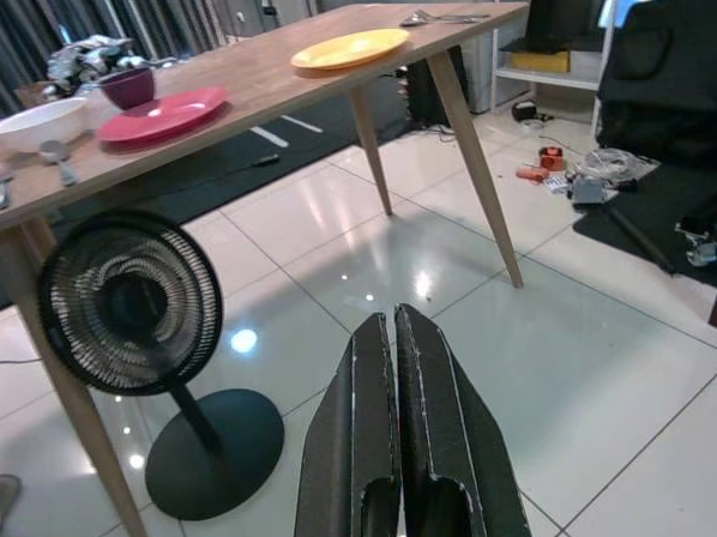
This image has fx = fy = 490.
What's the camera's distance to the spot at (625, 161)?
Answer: The camera sees the spot at (625, 161) at a depth of 162.8 cm.
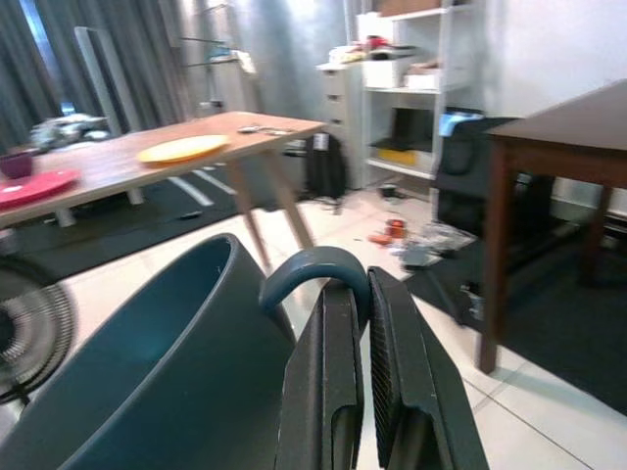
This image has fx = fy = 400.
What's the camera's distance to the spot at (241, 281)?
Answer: The camera sees the spot at (241, 281) at a depth of 11.2 cm.
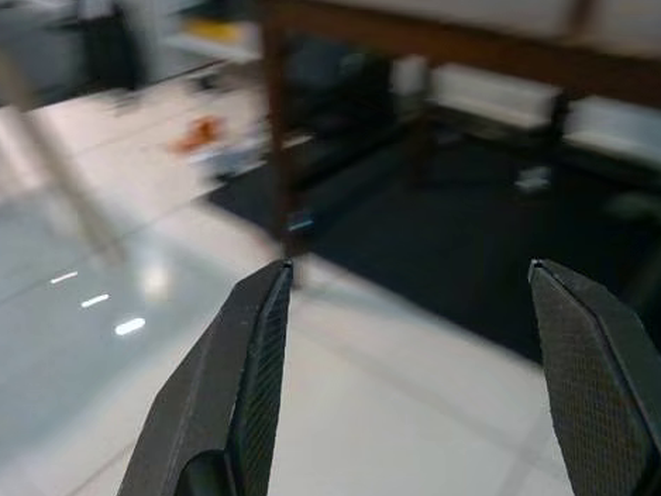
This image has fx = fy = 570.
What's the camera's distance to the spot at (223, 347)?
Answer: The camera sees the spot at (223, 347) at a depth of 8.5 cm.
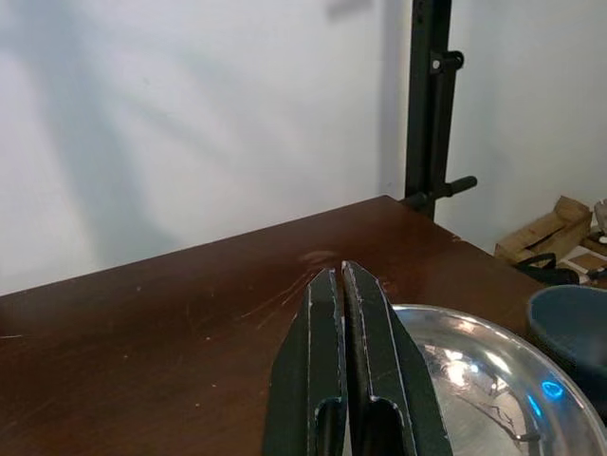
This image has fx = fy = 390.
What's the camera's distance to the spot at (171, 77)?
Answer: The camera sees the spot at (171, 77) at a depth of 69.6 cm.
